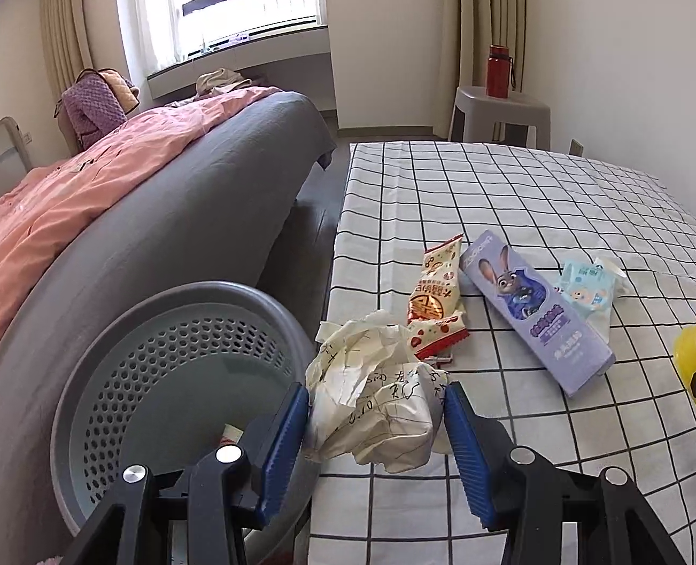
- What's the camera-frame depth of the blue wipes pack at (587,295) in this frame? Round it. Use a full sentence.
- The depth of the blue wipes pack at (587,295) is 23 cm.
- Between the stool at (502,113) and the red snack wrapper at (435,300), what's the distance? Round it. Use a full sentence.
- Going straight from the stool at (502,113) to the red snack wrapper at (435,300) covers 88 cm.
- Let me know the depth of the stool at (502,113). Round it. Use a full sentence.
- Looking through the camera, the stool at (502,113) is about 83 cm away.
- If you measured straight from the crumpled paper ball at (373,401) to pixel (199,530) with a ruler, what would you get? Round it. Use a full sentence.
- The actual distance between the crumpled paper ball at (373,401) and pixel (199,530) is close to 7 cm.
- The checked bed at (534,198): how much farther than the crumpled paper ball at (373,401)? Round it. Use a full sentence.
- In this image, the checked bed at (534,198) is behind the crumpled paper ball at (373,401) by roughly 30 cm.
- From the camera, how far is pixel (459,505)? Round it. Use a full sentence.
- Pixel (459,505) sits 15 cm from the camera.
